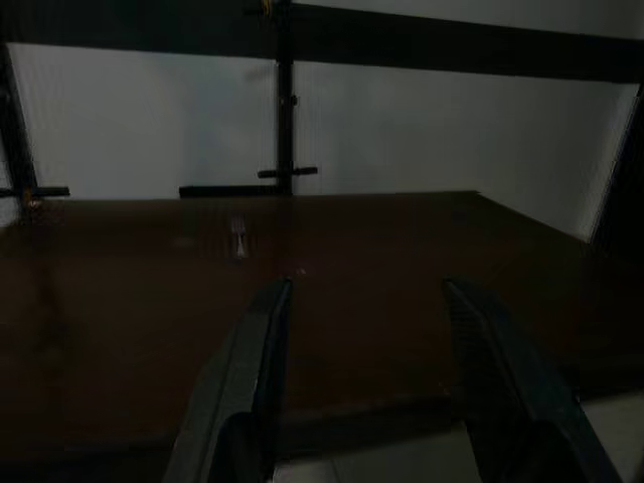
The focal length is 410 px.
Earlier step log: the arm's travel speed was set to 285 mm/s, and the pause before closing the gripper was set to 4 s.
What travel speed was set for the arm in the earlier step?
The arm's travel speed was set to 285 mm/s.
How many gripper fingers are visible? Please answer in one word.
Two
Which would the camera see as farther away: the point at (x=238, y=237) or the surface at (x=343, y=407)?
the point at (x=238, y=237)
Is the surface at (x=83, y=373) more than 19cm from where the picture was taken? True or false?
true
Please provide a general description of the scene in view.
The photo shows a dimly lit, dark brown surface with a pale wall and black frame members behind it. A small, slender object lies towards the far side of the surface. Two dark gripper fingers extend into view from the bottom edge.
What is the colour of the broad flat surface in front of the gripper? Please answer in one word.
Brown
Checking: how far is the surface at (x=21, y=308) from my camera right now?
approx. 43cm
